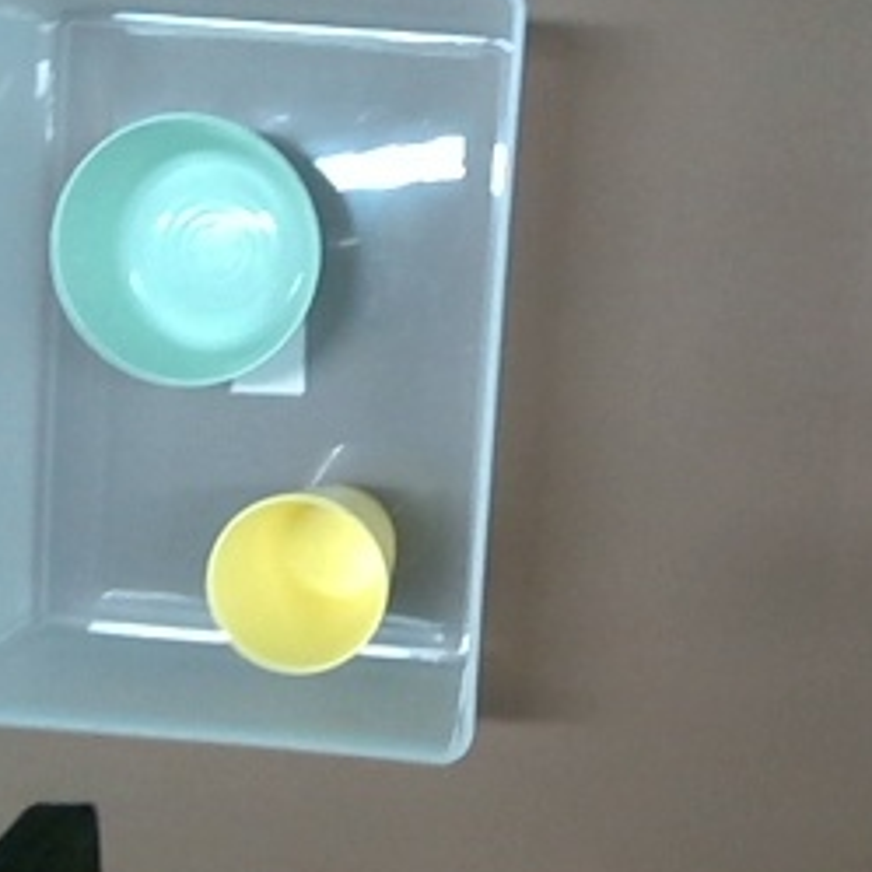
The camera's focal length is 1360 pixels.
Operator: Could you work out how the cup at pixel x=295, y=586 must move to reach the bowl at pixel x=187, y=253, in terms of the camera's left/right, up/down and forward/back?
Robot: 0.065m left, then 0.149m up, then 0.062m forward
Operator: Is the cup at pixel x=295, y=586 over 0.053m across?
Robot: Yes
